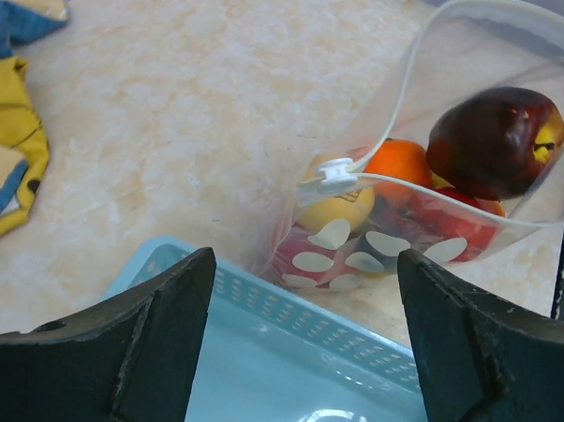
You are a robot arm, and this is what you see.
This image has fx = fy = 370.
After a 180-degree roll of the camera about its lens axis, is the orange fruit at <398, 159> pictured to the left or right of the dark maroon apple? -> right
Which direction should a lid resting on the dark maroon apple be shifted in the image to cover the orange fruit at <398, 159> instead, right or left? -> left
